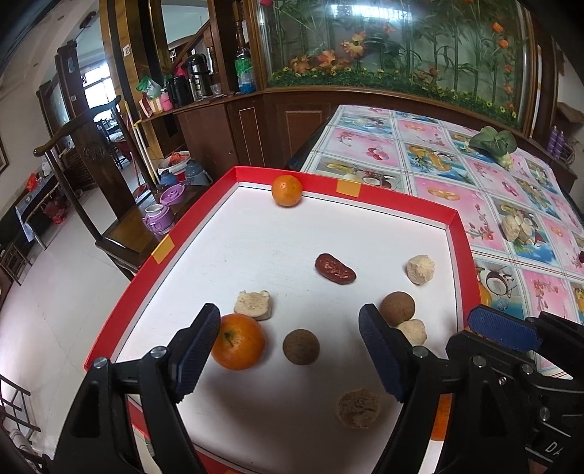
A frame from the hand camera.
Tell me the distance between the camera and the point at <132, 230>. 68.9 cm
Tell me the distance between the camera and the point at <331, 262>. 16.3 cm
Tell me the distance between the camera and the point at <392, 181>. 28.0 cm
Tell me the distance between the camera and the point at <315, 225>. 21.3 cm
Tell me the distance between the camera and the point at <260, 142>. 137.4 cm
